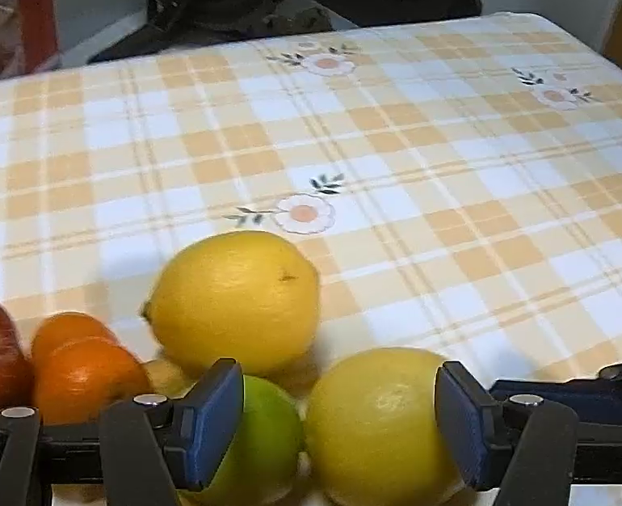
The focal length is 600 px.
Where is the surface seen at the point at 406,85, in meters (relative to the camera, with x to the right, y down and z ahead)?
(0.066, -0.117, 0.407)

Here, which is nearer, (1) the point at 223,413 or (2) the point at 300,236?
(1) the point at 223,413

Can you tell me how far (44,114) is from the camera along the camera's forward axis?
35.3cm

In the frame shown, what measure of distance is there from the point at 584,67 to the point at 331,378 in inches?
16.44

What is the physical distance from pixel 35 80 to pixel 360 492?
361 mm

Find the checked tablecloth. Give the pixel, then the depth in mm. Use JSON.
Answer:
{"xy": [430, 183], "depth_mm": 329}

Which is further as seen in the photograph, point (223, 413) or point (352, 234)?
point (352, 234)

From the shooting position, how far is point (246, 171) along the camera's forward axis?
32.4cm

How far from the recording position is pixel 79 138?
337 millimetres

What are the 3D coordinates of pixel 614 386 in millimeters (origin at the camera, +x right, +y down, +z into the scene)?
(104, 47, 186)

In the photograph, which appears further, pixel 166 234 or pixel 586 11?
pixel 586 11

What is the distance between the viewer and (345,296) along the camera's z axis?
26.8cm

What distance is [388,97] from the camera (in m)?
0.39

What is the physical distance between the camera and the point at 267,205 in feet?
1.00

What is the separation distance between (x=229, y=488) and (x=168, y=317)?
0.221 feet

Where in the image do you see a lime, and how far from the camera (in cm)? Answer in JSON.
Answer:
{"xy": [261, 448], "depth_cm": 16.5}

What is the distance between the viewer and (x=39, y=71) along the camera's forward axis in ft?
3.07

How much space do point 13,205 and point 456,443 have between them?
260 mm

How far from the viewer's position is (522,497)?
71mm
